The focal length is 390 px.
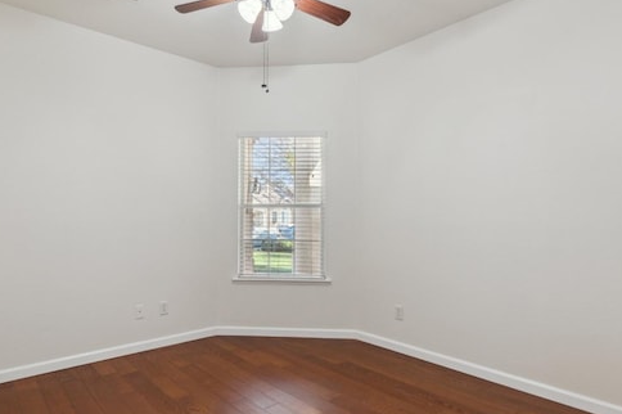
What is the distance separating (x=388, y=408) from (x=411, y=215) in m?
1.68

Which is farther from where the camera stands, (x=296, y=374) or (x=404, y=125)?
(x=404, y=125)

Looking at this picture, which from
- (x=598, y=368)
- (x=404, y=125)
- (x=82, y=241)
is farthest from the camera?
(x=404, y=125)

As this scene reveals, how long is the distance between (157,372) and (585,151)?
11.3ft

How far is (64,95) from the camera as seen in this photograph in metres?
3.06

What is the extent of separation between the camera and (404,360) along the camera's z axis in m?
3.50

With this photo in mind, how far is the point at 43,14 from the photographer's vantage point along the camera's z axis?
2.92 metres

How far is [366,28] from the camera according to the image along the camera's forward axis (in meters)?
3.35

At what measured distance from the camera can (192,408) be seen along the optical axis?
8.20ft

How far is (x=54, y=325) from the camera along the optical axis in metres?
3.01

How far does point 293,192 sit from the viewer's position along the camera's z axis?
4.07 metres

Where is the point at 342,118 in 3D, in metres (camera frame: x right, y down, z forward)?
(0.31, -0.90, 4.07)

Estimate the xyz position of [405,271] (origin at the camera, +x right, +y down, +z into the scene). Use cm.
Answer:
(85, 60, 371)

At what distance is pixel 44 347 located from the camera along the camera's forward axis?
9.68ft

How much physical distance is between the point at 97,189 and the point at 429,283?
299cm

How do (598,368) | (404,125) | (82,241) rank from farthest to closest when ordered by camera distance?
(404,125) > (82,241) > (598,368)

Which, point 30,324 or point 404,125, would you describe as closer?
point 30,324

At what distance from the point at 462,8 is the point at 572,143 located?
1283mm

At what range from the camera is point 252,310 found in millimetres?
4038

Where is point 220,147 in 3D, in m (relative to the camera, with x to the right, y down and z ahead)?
(-0.96, -0.63, 4.07)

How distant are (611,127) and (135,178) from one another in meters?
3.59

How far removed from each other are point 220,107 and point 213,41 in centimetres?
76

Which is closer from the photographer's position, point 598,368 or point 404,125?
point 598,368
